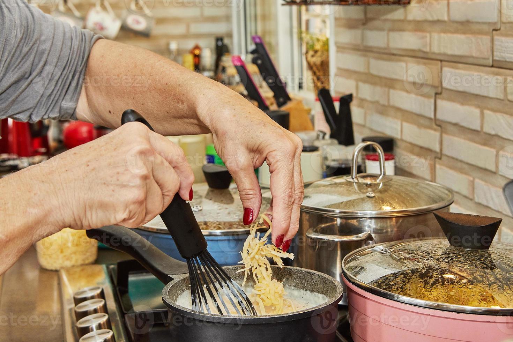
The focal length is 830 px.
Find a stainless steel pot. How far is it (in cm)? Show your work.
Pixel: (363, 214)
Opposite edges: (296, 237), (448, 189)
Size in pixels = √((448 - 296)² + (237 - 189)²) = 159 px
True size ≈ 20.7 cm
Distance = focal length · true size / size in pixels = 830 · 20.7 / 159 = 108.1 cm
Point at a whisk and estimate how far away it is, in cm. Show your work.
Pixel: (199, 257)
Opposite edges: (124, 112), (229, 313)
Size in pixels = √((229 - 124)² + (313 - 112)²) = 227 px
True size ≈ 26.2 cm
Distance = focal length · true size / size in pixels = 830 · 26.2 / 227 = 95.8 cm
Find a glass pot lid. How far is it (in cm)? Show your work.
Pixel: (374, 193)
Opposite edges: (305, 192), (453, 195)
Size in pixels = √((453 - 305)² + (195 - 192)²) = 148 px
True size ≈ 19.5 cm
Distance = focal length · true size / size in pixels = 830 · 19.5 / 148 = 109.4 cm
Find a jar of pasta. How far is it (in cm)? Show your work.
Pixel: (66, 250)
Opposite edges: (37, 253), (97, 245)
Size in pixels = √((97 - 37)² + (253 - 245)²) = 61 px
True size ≈ 9.9 cm
Distance = focal length · true size / size in pixels = 830 · 9.9 / 61 = 134.7 cm
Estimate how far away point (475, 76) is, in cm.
128.2
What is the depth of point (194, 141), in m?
1.91
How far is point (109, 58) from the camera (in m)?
1.22
